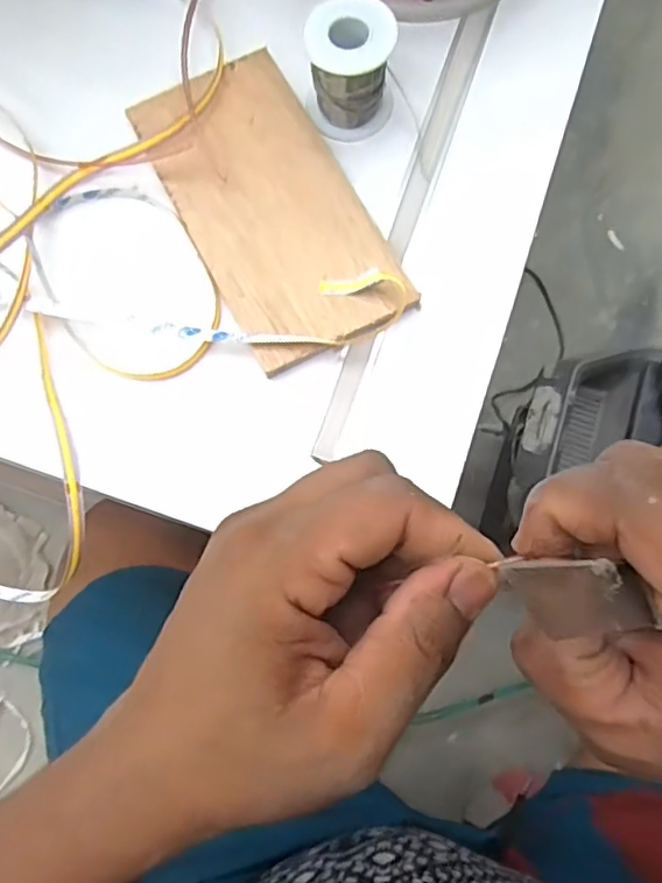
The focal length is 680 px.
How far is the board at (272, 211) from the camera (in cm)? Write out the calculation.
Edge pixels: (179, 86), (336, 338)
True size ≈ 17.0 cm
Size in pixels = √((336 − 179)² + (338 − 86)²) = 297 px
Depth = focal length × true size / size in pixels = 680 × 17.0 / 297 = 38.9 cm
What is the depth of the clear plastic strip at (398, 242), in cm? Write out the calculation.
Edge pixels: (481, 8), (322, 463)
True size ≈ 27.8 cm
Size in pixels = √((481 − 322)² + (463 − 8)²) = 482 px
Depth = focal length × true size / size in pixels = 680 × 27.8 / 482 = 39.2 cm
